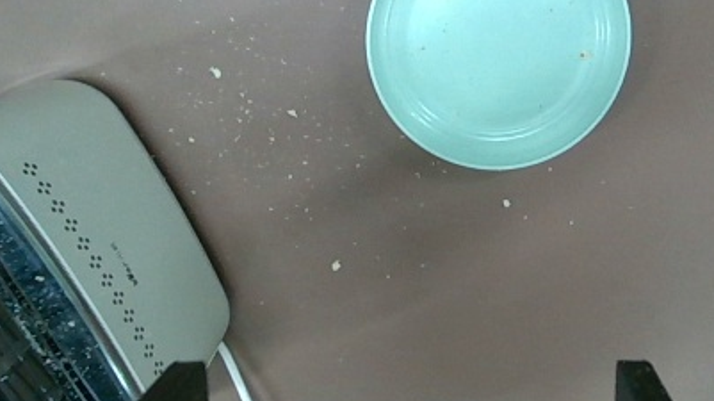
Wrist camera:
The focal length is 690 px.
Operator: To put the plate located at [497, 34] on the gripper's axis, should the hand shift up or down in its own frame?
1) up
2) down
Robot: 1
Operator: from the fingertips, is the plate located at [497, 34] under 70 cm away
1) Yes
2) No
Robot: 1
